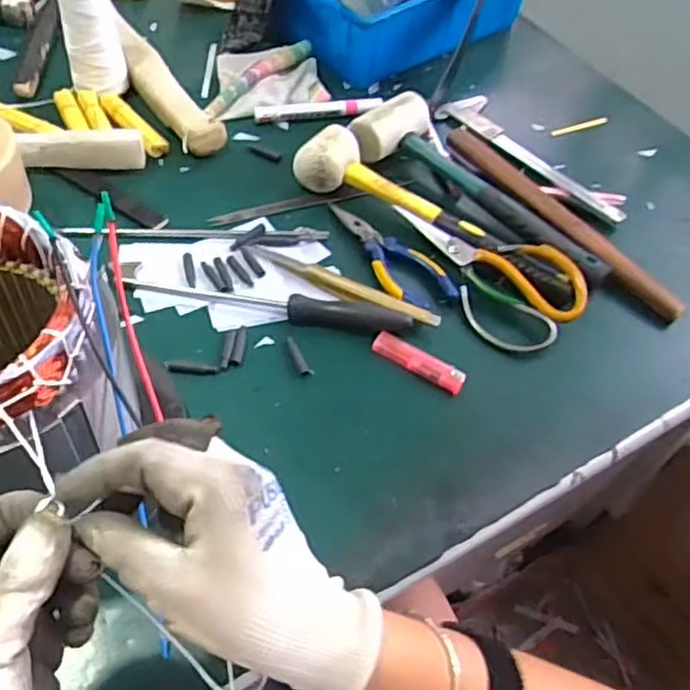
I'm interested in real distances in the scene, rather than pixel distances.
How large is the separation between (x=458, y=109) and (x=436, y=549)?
52.4 centimetres

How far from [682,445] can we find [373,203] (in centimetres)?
62.3

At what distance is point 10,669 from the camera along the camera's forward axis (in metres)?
0.248

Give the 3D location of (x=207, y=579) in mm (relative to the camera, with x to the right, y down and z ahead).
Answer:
(-55, 94, 262)

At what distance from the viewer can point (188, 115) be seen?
2.248 ft

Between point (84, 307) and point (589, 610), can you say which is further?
point (589, 610)

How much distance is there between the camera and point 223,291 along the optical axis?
0.584 m

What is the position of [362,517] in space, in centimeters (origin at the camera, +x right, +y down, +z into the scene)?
(1.2, 12.5, 48.4)

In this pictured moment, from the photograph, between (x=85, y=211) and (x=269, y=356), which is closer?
(x=269, y=356)

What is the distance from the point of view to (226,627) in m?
0.261

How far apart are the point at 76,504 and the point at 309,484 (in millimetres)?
234

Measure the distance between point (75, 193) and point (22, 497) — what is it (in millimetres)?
448

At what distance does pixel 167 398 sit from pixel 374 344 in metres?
0.175

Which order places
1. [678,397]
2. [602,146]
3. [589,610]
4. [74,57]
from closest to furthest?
[678,397] < [74,57] < [602,146] < [589,610]

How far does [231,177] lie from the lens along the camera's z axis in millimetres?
691

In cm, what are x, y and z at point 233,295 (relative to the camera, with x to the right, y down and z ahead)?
(-9.9, -4.3, 58.4)

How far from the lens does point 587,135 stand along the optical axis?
108.8 cm

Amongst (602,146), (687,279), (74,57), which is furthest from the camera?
(602,146)

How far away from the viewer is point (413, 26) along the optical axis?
80.9cm

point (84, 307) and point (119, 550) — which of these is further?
point (84, 307)

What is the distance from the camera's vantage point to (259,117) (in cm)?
73.0

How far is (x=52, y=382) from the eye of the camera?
32.8 centimetres

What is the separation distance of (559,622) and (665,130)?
858 millimetres
